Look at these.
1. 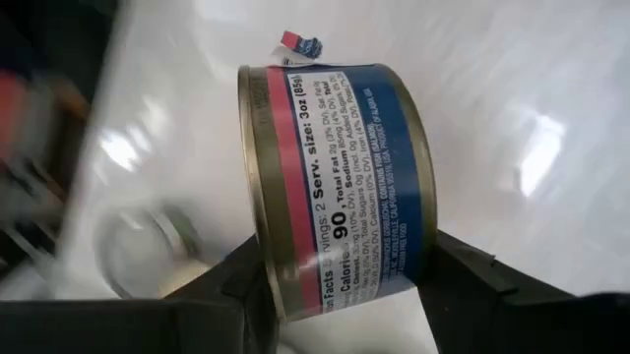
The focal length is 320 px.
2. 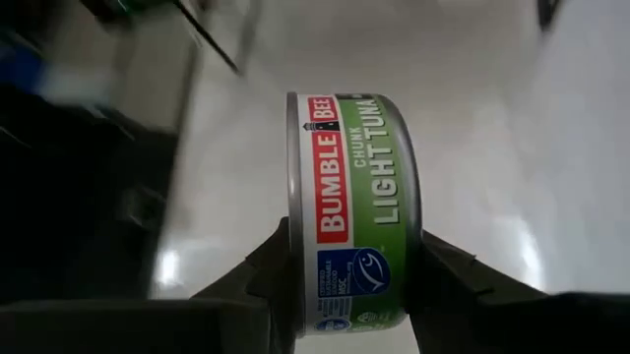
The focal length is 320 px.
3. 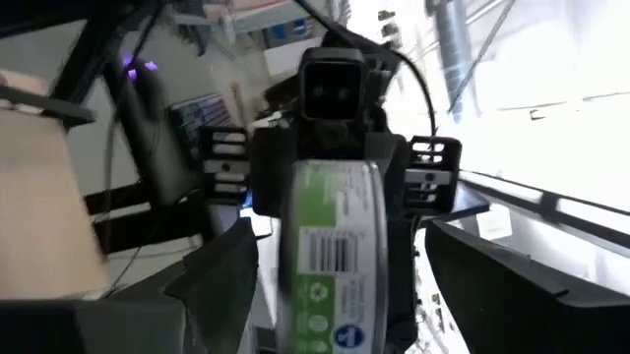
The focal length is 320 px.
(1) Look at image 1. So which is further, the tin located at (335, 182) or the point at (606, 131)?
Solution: the point at (606, 131)
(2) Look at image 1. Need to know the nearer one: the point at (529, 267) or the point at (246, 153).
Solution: the point at (246, 153)
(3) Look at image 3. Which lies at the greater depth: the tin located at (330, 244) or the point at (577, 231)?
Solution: the point at (577, 231)
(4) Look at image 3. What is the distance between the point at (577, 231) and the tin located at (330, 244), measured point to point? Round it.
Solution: roughly 196 cm
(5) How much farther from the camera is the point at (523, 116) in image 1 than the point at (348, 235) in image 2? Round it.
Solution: 12 cm
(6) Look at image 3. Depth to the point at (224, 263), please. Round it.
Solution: roughly 7 cm
